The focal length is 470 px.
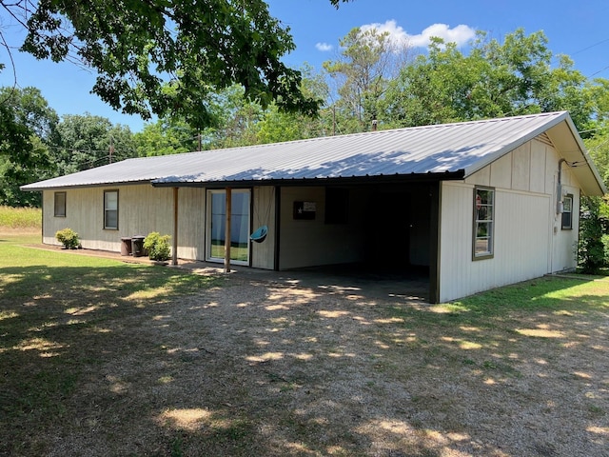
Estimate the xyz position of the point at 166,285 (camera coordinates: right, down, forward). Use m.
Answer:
(-2.58, 1.06, 8.74)

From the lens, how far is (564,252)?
1265 centimetres

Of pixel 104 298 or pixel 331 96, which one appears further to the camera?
pixel 331 96

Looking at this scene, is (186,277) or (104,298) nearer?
(104,298)

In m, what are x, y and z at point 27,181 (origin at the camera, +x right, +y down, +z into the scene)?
(-5.60, -0.95, 9.46)

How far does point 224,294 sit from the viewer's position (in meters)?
7.97

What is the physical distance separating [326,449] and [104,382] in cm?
207

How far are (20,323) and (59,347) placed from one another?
1.32 m

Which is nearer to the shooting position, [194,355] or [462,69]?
[194,355]

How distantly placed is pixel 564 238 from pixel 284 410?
11613 millimetres

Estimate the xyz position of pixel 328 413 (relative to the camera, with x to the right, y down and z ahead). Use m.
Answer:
(0.18, 1.35, 3.41)

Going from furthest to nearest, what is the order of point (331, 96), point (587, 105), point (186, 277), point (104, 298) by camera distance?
point (331, 96) → point (587, 105) → point (186, 277) → point (104, 298)

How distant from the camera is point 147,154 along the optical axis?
37469 millimetres

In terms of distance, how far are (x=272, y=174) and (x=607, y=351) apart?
20.8ft

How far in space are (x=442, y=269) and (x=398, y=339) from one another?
2.37 meters

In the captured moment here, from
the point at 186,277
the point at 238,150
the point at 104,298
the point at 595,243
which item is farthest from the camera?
the point at 238,150

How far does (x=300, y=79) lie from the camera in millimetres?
6523

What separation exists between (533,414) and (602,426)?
445 millimetres

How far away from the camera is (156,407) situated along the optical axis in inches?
135

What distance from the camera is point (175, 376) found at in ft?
13.4

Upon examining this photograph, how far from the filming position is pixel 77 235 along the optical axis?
1638 centimetres

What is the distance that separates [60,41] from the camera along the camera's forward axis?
7.73 metres

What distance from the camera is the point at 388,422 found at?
329 centimetres
